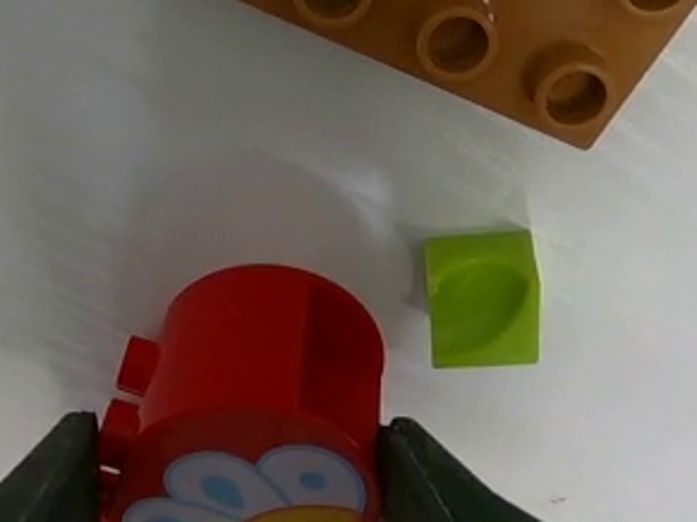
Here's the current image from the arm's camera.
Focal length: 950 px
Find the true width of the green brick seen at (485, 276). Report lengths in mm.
16 mm.
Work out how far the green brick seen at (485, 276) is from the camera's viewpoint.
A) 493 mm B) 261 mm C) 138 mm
C
